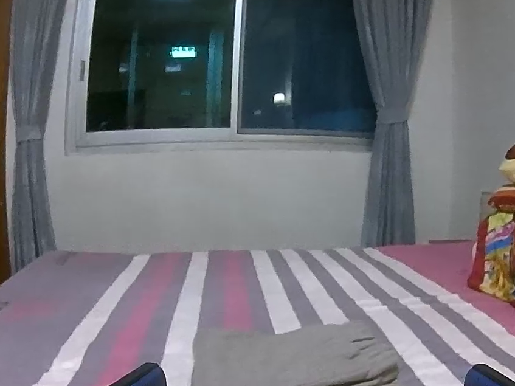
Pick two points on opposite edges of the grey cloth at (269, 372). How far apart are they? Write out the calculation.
Physical size ~ 30.0 cm
Edge pixels: (191, 385), (396, 352)
Size in pixels = sqrt((396 - 191)**2 + (385 - 352)**2) = 208 px
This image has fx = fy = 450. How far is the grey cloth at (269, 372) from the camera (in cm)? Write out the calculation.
Distance = focal length * physical size / size in pixels = 450 * 30.0 / 208 = 64.9 cm
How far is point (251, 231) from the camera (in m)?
2.249
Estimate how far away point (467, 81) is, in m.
2.231
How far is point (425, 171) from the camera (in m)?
2.452
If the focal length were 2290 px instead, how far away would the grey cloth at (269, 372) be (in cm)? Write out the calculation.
Distance = focal length * physical size / size in pixels = 2290 * 30.0 / 208 = 330.3 cm
